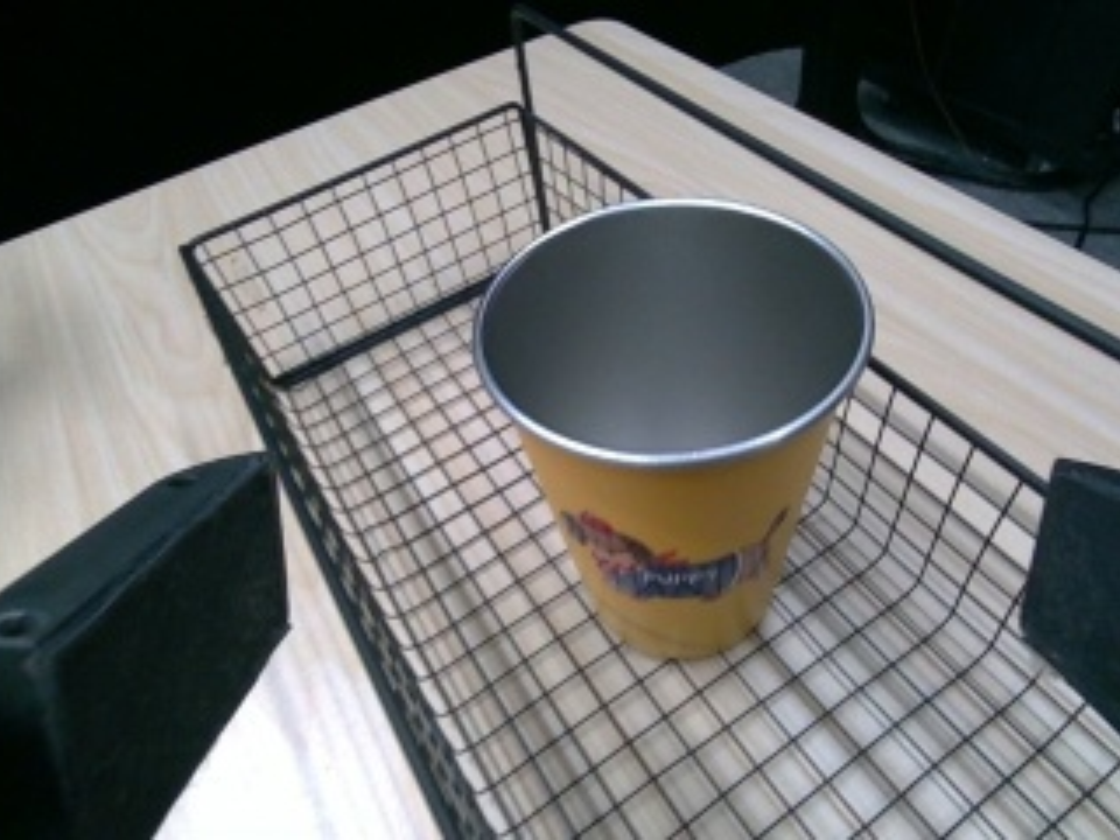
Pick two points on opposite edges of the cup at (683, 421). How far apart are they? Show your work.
Actual size ~ 7.6 cm
Opposite edges: (475, 338), (810, 473)
Apparent size = sqrt((810 - 475)**2 + (473 - 338)**2) = 361 px
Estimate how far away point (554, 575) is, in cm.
25.6
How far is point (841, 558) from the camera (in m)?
0.245
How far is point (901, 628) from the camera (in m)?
0.229
